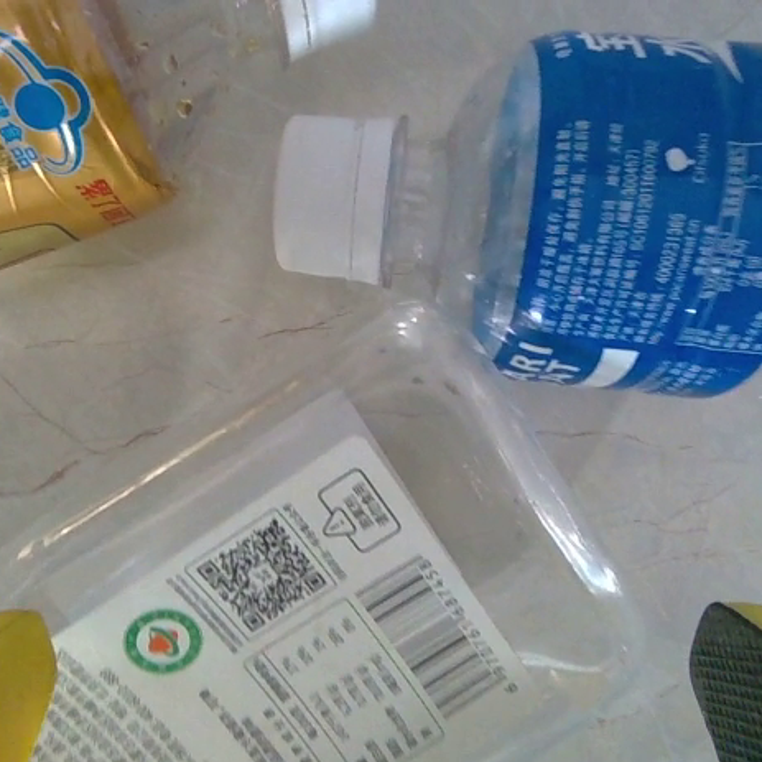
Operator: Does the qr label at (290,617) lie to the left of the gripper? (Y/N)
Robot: Y
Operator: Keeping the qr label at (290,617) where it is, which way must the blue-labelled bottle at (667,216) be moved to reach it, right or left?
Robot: left
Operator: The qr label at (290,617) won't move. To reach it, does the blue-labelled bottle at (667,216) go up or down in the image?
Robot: down
